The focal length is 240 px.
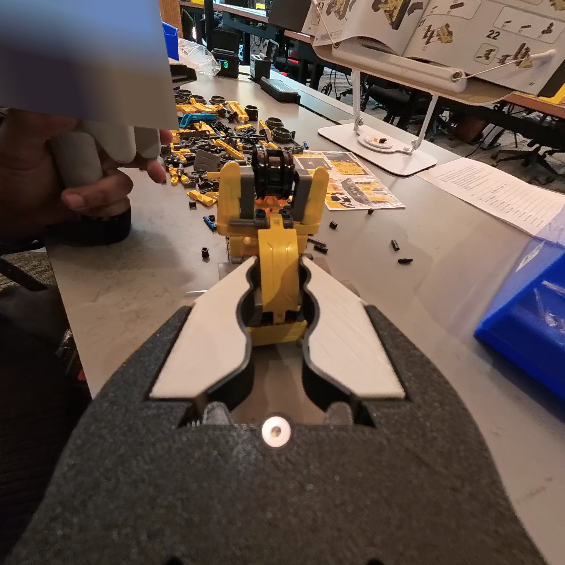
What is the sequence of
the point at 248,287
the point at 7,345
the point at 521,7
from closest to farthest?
the point at 248,287, the point at 7,345, the point at 521,7

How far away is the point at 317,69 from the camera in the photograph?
219.0cm

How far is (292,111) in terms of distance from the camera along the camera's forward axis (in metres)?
0.588

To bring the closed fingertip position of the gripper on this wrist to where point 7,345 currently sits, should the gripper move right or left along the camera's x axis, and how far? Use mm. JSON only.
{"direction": "left", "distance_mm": 256}

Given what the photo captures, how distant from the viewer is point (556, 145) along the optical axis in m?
1.206

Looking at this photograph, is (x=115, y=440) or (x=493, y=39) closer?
(x=115, y=440)

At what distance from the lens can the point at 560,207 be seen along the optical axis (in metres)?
0.431

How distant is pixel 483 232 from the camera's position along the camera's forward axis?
0.343 metres

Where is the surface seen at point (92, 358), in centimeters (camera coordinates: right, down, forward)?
(-13.0, 5.2, 16.2)

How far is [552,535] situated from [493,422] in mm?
57

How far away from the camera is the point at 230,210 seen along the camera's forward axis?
142mm

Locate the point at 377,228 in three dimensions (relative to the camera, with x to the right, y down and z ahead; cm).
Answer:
(12.6, -7.1, 31.2)

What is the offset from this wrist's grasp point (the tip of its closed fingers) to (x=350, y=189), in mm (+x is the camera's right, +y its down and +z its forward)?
(105, -131, 218)

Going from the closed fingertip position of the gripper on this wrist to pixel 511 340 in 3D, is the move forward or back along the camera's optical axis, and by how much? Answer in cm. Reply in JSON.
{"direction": "forward", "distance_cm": 3.0}

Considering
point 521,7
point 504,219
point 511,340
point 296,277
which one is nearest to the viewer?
point 296,277

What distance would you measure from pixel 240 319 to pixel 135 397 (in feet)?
0.128

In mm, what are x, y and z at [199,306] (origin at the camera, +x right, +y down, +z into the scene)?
(-33, 10, 94)

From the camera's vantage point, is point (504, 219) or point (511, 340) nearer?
point (511, 340)

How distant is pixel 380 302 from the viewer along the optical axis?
23.1 cm

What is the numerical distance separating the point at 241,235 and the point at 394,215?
269 millimetres

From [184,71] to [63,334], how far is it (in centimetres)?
29.9

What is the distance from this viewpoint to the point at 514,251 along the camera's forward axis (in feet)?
1.054

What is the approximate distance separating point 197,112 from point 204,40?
12.382ft

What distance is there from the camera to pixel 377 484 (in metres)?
0.045

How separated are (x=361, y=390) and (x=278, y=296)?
0.081 meters

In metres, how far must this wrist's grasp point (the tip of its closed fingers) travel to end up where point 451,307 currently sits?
0.196
